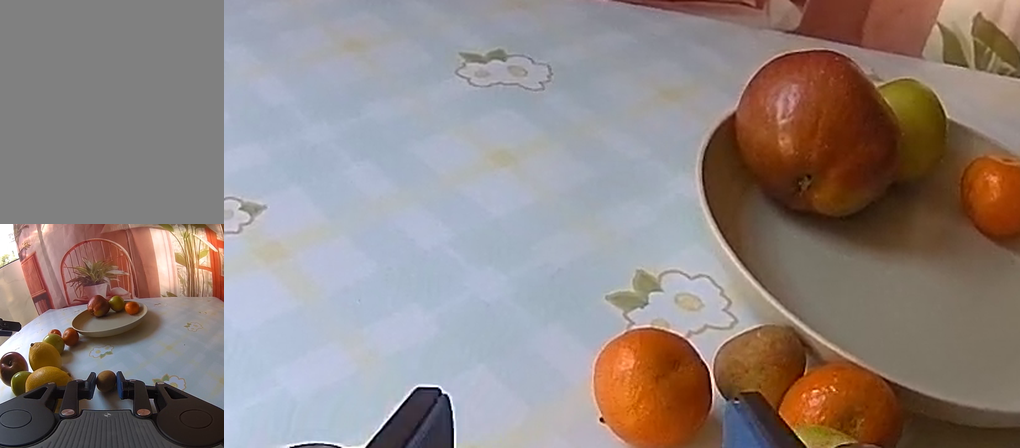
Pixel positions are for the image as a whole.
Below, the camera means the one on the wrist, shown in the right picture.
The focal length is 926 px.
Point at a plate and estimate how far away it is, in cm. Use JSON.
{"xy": [923, 346], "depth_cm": 32.4}
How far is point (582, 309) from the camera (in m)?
0.314
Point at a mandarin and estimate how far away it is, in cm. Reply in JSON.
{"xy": [651, 384], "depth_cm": 25.2}
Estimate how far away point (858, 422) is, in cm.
25.1
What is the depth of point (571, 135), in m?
0.400
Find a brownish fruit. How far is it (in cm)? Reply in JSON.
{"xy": [759, 361], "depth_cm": 27.6}
